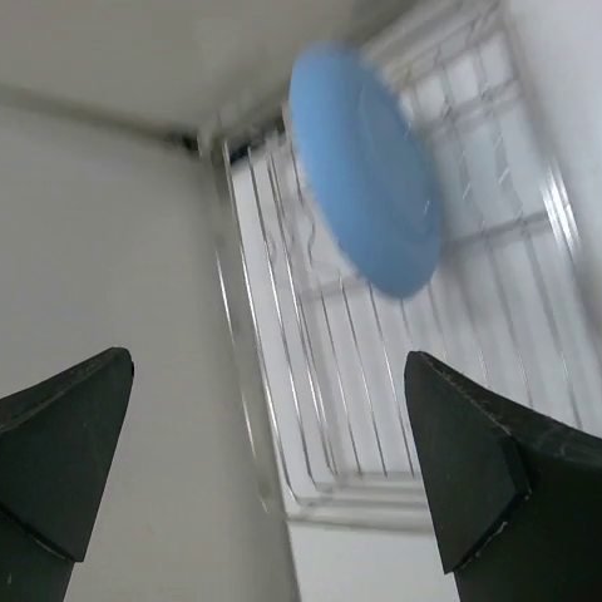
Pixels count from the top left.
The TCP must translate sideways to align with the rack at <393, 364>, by 11.4 cm to the right.
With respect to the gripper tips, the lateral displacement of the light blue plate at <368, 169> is 5.7 cm to the right.
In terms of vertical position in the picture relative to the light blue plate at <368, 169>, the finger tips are further down.
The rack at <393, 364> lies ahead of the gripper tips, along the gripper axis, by 18.6 cm.
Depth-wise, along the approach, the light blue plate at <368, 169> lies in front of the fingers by 17.5 cm.
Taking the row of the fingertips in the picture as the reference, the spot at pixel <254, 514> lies below it.
